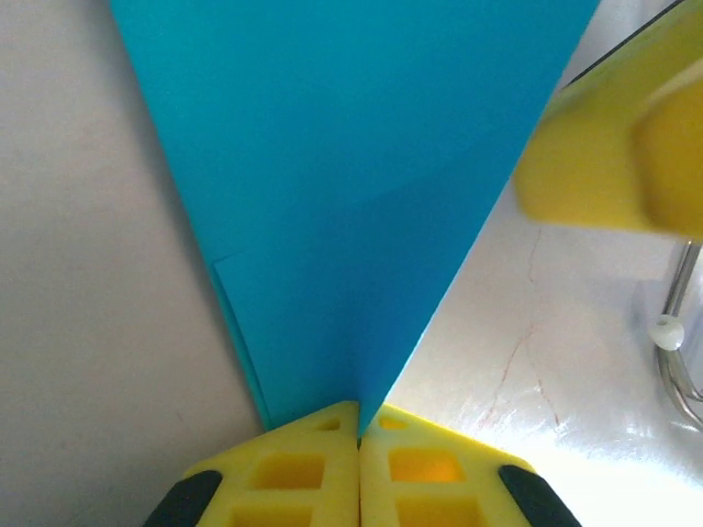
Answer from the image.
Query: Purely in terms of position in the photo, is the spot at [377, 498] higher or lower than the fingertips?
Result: Lower
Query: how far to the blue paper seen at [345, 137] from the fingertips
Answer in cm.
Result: About 6.2 centimeters
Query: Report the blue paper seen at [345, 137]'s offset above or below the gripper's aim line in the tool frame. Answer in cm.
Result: Up by 5.6 centimeters
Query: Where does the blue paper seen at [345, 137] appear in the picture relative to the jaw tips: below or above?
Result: Above
